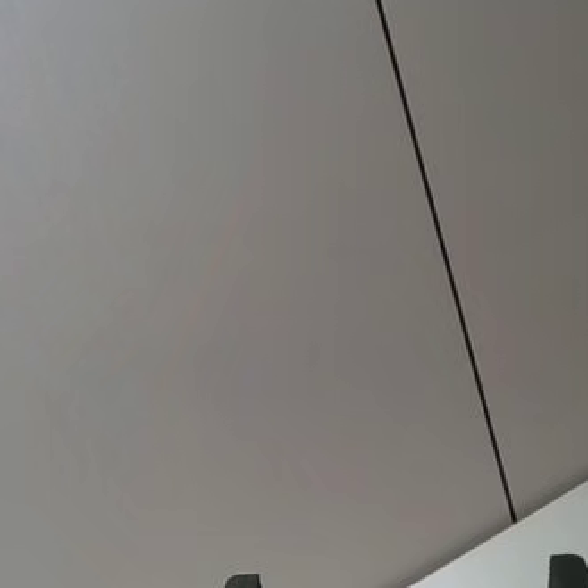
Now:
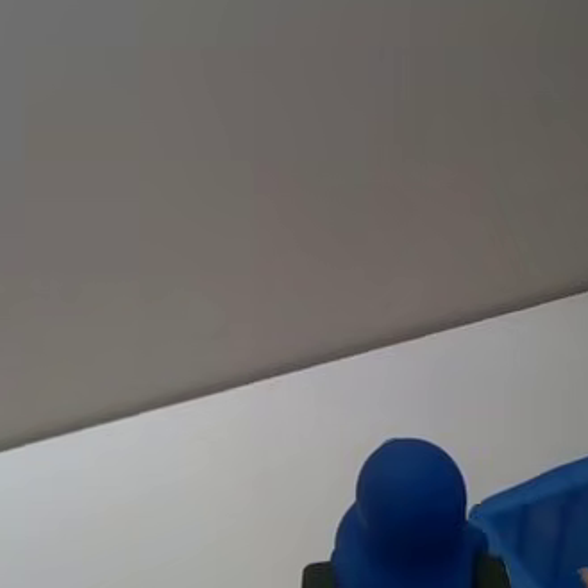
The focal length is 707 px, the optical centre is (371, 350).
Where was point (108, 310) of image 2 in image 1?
out of view
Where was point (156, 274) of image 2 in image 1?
out of view
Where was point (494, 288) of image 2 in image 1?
[403, 560]
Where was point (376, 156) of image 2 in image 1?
[231, 480]
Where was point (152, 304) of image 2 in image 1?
out of view
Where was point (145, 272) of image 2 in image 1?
out of view
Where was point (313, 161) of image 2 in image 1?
[167, 505]
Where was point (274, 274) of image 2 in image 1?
out of view
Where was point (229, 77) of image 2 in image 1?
[58, 459]
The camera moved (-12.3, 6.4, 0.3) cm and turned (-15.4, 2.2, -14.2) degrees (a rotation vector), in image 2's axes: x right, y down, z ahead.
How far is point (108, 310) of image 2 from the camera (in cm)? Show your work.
Same point in image 1: out of view, so can't triangulate
Estimated depth ≈ 46.0 cm
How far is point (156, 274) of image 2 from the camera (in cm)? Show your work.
Same point in image 1: out of view, so can't triangulate
Estimated depth ≈ 46.3 cm
